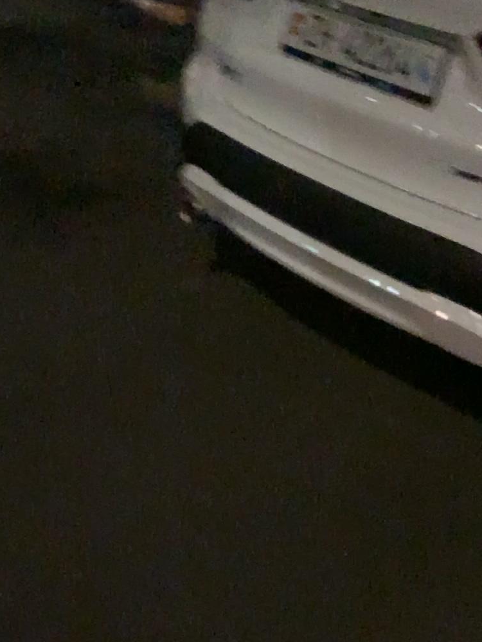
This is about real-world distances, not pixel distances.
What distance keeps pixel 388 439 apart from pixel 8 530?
0.95m

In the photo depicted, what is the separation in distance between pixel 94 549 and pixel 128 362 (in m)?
0.77

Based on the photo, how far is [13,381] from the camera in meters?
2.56

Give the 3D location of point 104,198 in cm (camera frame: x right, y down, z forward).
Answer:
(-49, -44, 378)

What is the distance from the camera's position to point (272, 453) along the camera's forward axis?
2.40 metres

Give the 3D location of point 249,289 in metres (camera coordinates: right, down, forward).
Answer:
(0.03, -0.10, 3.22)

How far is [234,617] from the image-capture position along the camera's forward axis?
1886 millimetres

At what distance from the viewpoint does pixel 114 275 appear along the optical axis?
319 centimetres

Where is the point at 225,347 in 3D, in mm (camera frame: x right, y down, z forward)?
(-44, 74, 2845)

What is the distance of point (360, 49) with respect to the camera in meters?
2.43

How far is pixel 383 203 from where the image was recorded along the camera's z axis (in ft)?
7.78

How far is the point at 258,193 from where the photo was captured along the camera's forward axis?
8.97 ft

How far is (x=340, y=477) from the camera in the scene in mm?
2337

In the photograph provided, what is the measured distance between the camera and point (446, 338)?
2.29 meters
